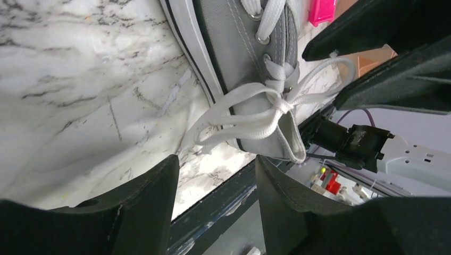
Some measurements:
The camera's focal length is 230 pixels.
The forward offset of the shoe from the gripper's fingertips along the gripper's pointing direction is 5 centimetres.
To center on the shoe, the arm must translate right.
